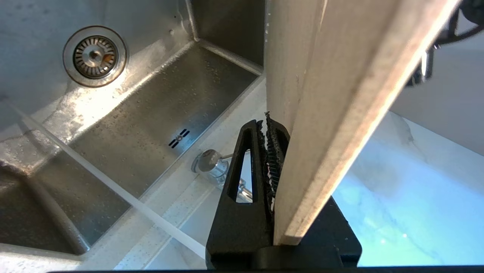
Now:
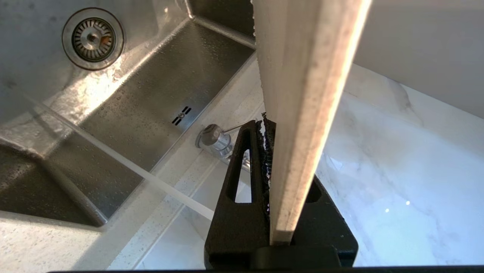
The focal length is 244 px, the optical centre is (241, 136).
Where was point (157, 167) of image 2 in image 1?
[149, 192]
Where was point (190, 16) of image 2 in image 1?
[195, 39]
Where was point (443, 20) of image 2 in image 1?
[445, 58]
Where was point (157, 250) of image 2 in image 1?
out of view
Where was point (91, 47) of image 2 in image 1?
[93, 64]
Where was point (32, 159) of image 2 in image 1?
[16, 176]
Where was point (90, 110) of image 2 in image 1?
[84, 127]
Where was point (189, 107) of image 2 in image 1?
[187, 130]
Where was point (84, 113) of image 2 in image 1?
[77, 130]
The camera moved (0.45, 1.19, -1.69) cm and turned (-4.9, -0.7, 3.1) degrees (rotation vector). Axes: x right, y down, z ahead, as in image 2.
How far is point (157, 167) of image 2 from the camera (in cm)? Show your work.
Match in image 1: (149, 192)
Lens distortion: small
Without the rotation = (149, 192) rotated by (4.9, 0.7, -3.1) degrees = (156, 175)
Disparity in y = 175 - 167 = 8 px, too small to triangulate
Depth by eye ≈ 47.2 cm
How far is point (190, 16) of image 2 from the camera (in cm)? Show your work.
Match in image 1: (195, 39)
Lens distortion: small
Without the rotation = (195, 39) rotated by (4.9, 0.7, -3.1) degrees = (190, 17)
Disparity in y = 17 - 16 = 1 px, too small to triangulate
Depth by eye ≈ 62.2 cm
